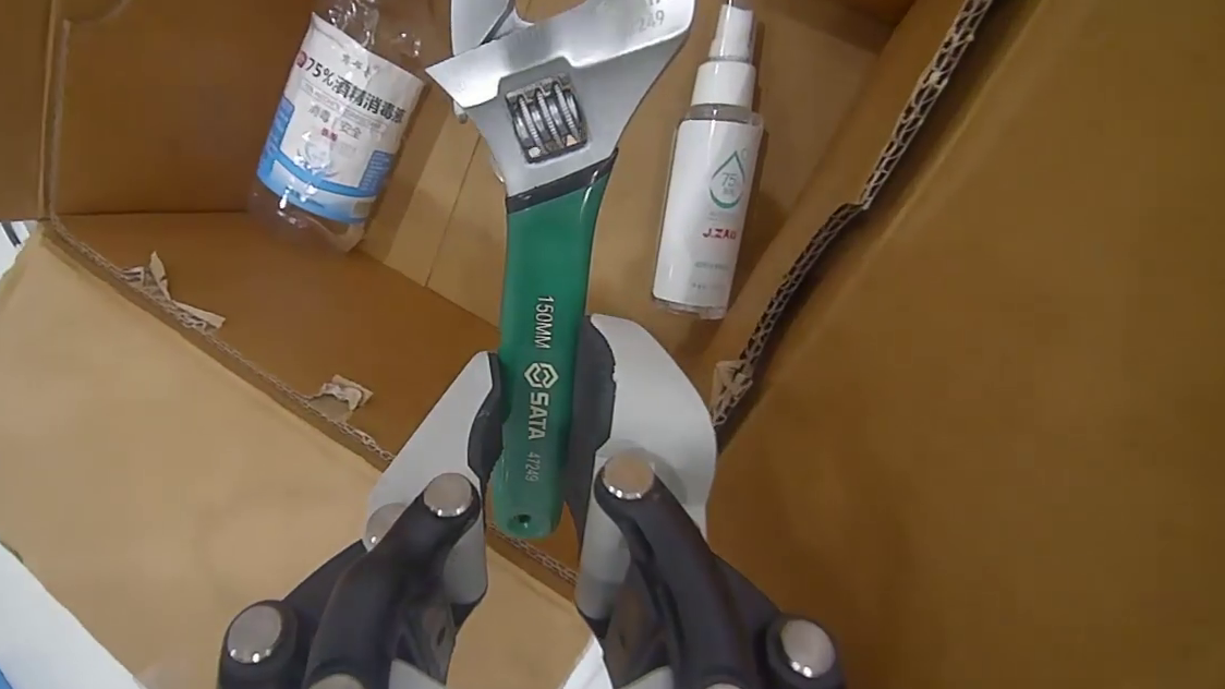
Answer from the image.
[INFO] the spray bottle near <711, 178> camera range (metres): 0.237
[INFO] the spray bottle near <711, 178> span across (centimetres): 3.8
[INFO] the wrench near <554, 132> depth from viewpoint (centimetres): 10.3
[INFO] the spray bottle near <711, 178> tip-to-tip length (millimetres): 140
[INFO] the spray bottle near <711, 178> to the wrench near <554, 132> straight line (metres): 0.158
